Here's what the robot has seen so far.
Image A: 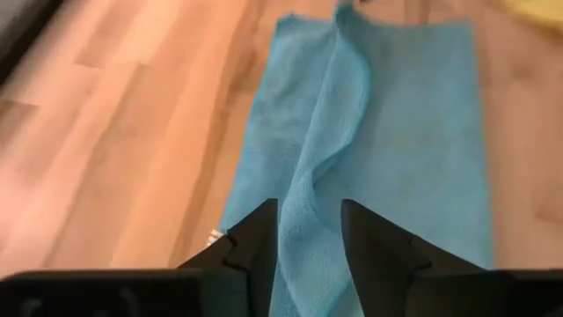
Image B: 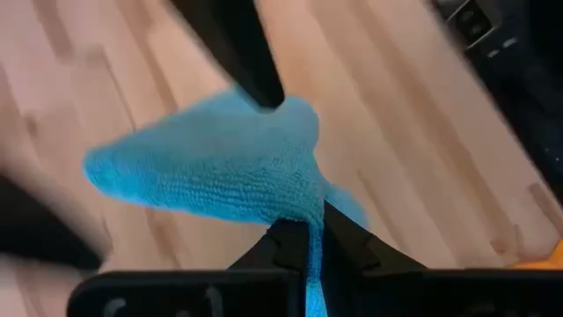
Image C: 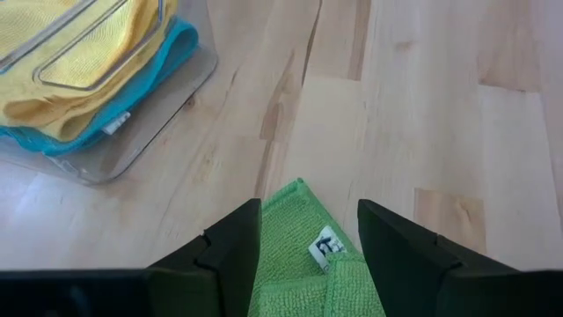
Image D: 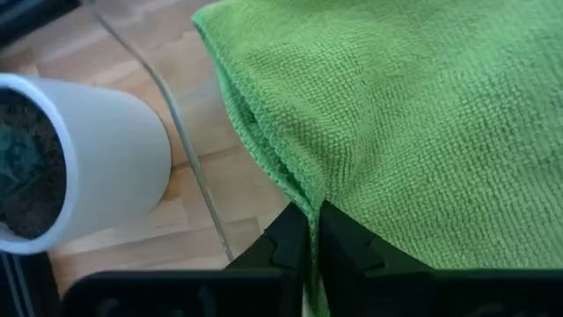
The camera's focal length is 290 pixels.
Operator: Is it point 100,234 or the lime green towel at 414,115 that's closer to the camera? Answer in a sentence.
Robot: That would be the lime green towel at 414,115.
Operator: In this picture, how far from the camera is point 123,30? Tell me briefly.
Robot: Approximately 20.6 cm.
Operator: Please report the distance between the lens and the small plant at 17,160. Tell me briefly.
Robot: About 13.6 cm.
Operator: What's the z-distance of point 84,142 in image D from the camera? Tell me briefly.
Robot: About 14.2 cm from the camera.
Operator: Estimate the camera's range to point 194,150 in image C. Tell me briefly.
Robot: About 20.4 cm from the camera.
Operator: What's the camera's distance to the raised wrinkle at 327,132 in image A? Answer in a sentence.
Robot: It's 24.8 cm away.
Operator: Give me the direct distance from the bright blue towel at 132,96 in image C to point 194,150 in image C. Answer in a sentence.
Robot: They're about 6.1 cm apart.
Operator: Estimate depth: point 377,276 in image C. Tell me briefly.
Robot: 8.8 cm.
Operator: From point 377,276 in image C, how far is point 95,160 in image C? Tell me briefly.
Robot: approx 20.6 cm
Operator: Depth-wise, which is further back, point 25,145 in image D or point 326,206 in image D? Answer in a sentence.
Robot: Point 25,145 in image D is farther.
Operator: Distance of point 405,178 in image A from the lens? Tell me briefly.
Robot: Maybe 22.8 cm.
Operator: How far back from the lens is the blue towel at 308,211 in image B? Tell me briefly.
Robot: Depth: 9.0 cm.
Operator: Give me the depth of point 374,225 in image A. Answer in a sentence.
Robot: It's 8.0 cm away.
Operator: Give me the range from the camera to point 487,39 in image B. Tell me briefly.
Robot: Estimated at 30.9 cm.
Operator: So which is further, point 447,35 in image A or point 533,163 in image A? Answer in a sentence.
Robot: Point 447,35 in image A is more distant.
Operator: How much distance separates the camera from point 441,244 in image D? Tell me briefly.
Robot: Close to 14.0 cm.
